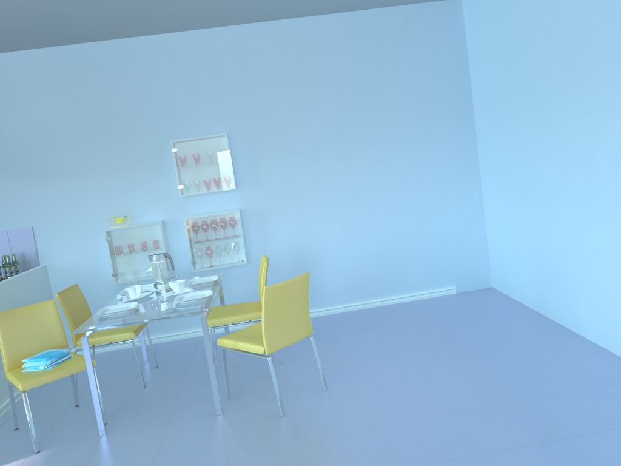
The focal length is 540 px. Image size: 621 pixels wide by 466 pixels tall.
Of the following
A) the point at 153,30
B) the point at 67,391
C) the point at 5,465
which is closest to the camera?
the point at 5,465

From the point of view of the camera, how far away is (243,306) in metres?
3.81

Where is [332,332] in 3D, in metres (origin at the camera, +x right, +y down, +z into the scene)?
(0.17, 0.77, 4.14)

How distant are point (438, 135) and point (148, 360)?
9.83ft

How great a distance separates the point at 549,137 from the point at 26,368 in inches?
134

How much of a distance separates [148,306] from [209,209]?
145 cm

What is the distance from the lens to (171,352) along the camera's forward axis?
13.9 ft

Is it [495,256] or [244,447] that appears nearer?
[244,447]

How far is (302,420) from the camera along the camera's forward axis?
2.75 m

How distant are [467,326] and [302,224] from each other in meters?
1.59

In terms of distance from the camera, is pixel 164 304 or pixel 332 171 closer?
pixel 164 304

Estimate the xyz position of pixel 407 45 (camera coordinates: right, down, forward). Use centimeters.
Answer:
(81, -158, 452)

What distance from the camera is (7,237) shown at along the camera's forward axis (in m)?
4.34

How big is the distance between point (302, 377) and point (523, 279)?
1928mm

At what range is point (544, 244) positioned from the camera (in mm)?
3673

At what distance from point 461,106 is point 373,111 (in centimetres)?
77

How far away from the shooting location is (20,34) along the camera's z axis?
3853mm

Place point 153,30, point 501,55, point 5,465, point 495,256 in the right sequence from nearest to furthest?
point 5,465 → point 501,55 → point 153,30 → point 495,256

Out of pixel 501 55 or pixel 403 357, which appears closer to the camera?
pixel 403 357

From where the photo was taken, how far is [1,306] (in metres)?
3.59

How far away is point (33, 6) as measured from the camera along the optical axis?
335cm

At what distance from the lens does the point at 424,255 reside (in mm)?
4720

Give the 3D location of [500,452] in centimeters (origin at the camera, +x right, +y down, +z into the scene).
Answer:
(78, 90, 221)
